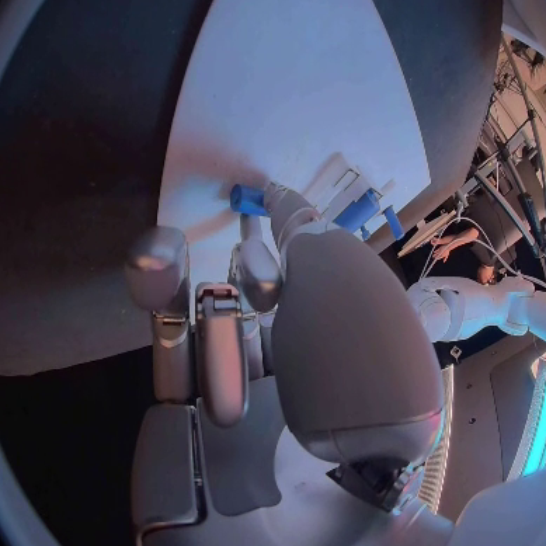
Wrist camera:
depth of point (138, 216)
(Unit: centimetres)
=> 10.0 centimetres.
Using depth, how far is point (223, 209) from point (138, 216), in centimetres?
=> ~5.7 centimetres
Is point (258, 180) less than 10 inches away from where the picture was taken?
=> Yes.
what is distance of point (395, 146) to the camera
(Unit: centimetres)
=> 14.0 centimetres or so.
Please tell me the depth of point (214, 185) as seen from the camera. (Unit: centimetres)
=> Its depth is about 10.6 centimetres.
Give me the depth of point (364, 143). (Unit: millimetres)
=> I'd say 125 millimetres.
